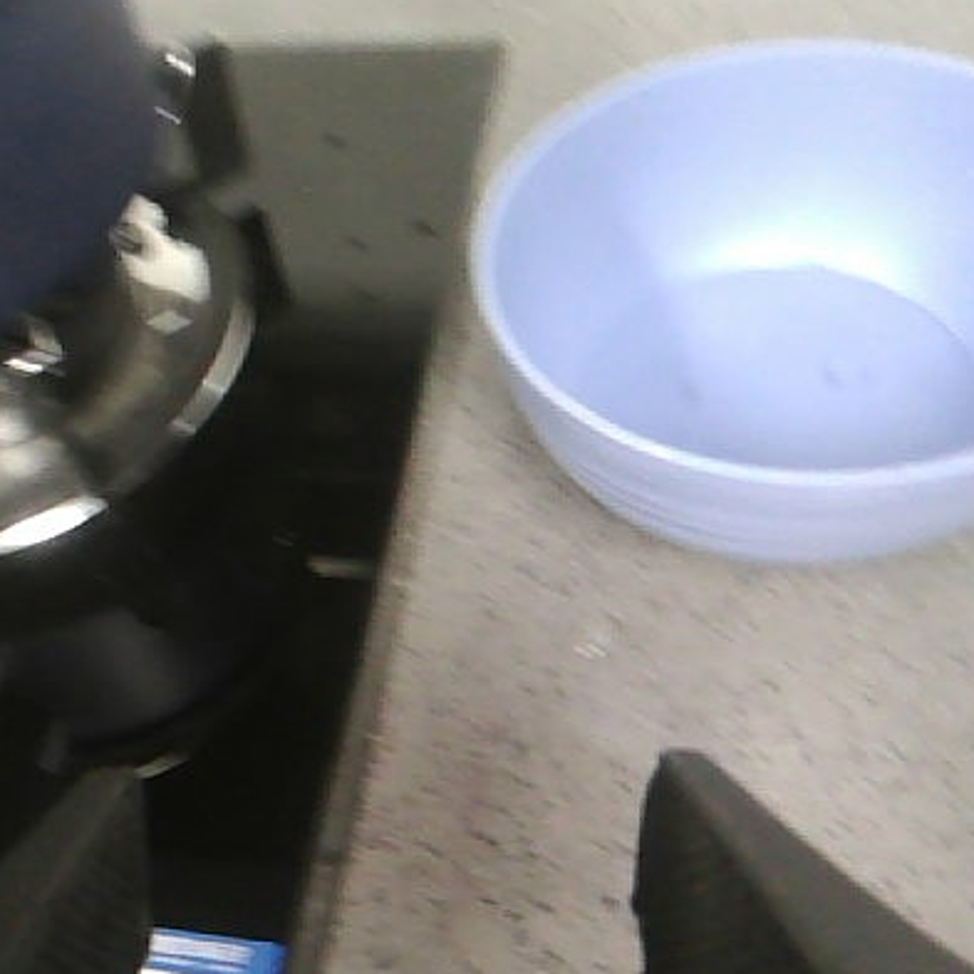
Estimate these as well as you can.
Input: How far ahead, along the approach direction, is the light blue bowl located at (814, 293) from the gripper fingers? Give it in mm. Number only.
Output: 244
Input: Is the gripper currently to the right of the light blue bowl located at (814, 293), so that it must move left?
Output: Nope
